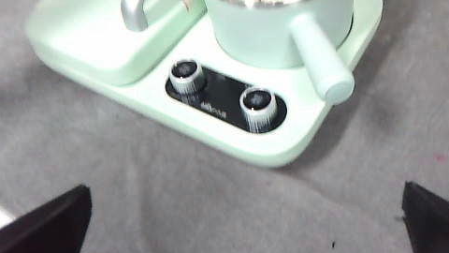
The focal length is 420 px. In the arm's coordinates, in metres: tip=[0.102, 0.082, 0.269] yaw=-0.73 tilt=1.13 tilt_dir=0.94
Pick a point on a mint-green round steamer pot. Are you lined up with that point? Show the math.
Mint-green round steamer pot: at (278, 13)
Where the gripper would land, going straight down: below the picture
Gap right in the picture: about 0.005 m
Gap up in the picture: about 0.241 m
Picture right, in the arm's axes = (cos(yaw), sin(yaw)) = (cos(-0.73), sin(-0.73)) = (0.745, -0.667)
Picture up, in the arm's axes = (-sin(yaw), cos(yaw)) = (0.667, 0.745)
Move = gap right * picture right + gap up * picture up = 0.005 * (0.745, -0.667) + 0.241 * (0.667, 0.745) = (0.164, 0.176) m
Target = tip + move = (0.102, 0.082) + (0.164, 0.176) = (0.266, 0.258) m
Length of the move = sqrt(0.164^2 + 0.176^2) = 0.241 m
Lined up (within 0.02 m)? 0.241 >= 0.02, so no
